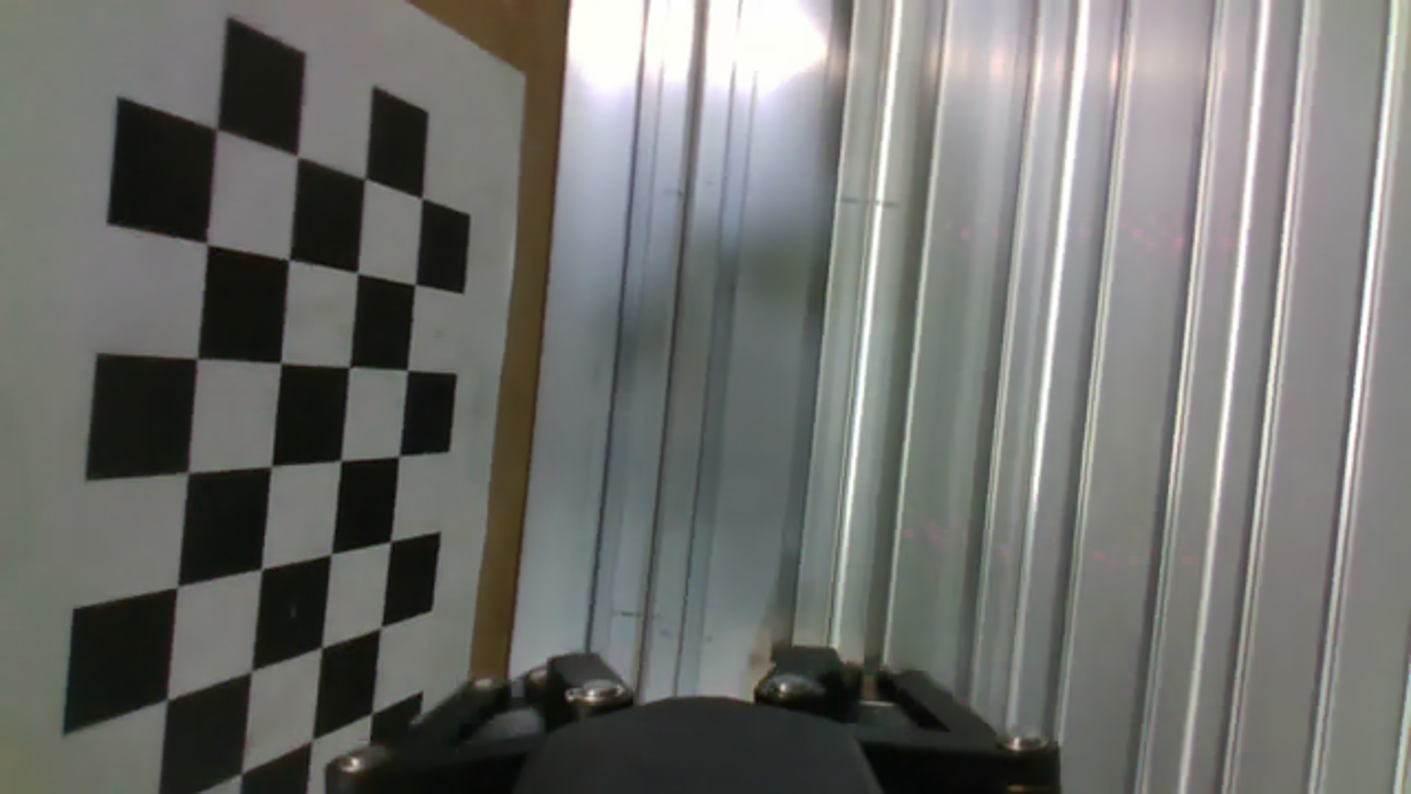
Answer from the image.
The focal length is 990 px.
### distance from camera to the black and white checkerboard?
~288 millimetres

